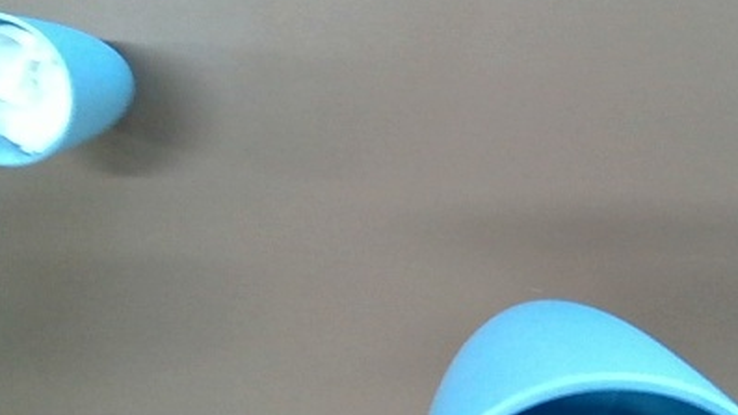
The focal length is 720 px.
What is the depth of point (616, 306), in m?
0.521
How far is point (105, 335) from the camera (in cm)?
52.3
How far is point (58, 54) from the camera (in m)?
0.374
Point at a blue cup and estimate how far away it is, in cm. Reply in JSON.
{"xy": [97, 71], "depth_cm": 41.6}
